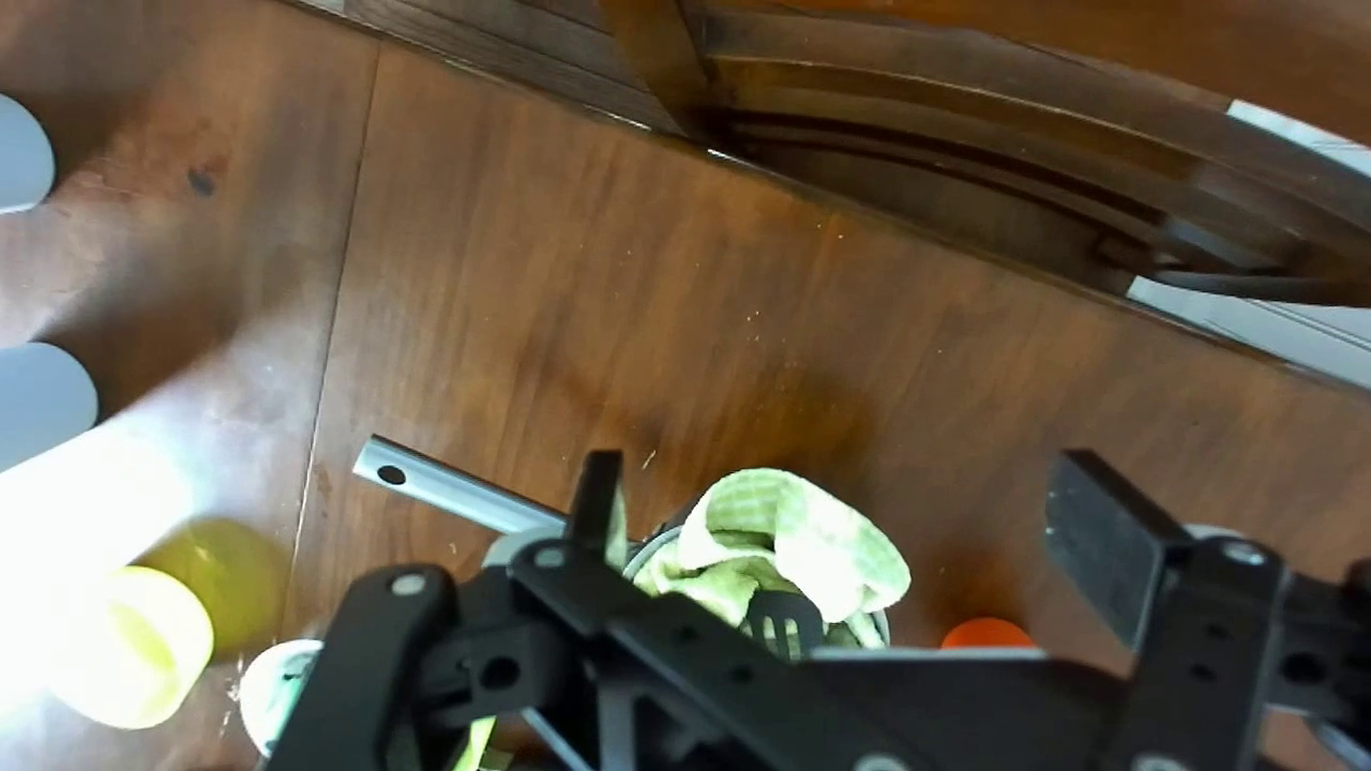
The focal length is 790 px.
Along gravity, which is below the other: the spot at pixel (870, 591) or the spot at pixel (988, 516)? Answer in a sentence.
It's the spot at pixel (988, 516).
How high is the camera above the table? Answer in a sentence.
The camera is at 45 cm.
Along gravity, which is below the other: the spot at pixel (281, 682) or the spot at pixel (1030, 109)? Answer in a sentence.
It's the spot at pixel (281, 682).
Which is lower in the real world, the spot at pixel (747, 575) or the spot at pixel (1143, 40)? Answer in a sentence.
It's the spot at pixel (747, 575).
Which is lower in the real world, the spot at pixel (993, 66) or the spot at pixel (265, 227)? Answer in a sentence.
The spot at pixel (265, 227) is lower.
